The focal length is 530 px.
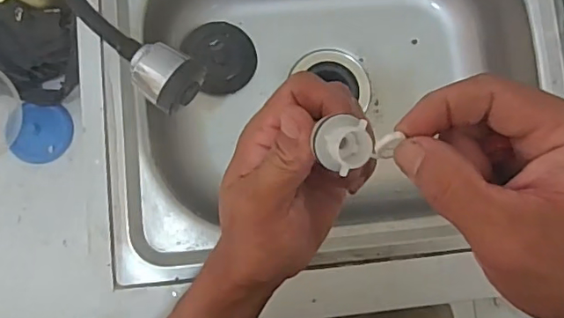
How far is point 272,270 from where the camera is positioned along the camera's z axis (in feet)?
0.938

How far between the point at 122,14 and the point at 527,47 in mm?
451

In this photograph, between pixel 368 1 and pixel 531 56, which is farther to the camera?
pixel 368 1

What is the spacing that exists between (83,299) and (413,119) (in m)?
0.538

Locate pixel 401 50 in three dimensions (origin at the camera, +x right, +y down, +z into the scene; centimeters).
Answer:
(15.9, -14.4, 69.3)

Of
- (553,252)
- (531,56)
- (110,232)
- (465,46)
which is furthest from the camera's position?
(465,46)

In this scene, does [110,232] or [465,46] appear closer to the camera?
[110,232]

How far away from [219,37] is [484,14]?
12.81 inches

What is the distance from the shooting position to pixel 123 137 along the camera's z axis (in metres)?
0.533

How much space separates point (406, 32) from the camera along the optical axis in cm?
68.6

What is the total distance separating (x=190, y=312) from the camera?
1.028ft

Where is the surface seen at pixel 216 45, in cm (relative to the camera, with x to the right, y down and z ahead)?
(-8.1, -14.2, 65.8)

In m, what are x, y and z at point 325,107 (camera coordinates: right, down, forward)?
(0.022, -0.026, 0.271)

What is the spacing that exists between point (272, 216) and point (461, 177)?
10.1cm

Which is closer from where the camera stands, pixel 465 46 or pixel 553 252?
pixel 553 252

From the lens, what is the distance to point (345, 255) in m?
0.540

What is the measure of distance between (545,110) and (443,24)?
1.624ft

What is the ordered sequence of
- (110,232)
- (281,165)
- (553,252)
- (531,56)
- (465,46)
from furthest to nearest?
(465,46) → (531,56) → (110,232) → (281,165) → (553,252)

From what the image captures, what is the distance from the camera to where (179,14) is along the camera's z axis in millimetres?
630

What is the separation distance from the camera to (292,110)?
258mm

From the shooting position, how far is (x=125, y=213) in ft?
1.739

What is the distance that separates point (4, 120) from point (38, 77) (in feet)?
0.209

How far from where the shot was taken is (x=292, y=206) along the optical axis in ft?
0.911
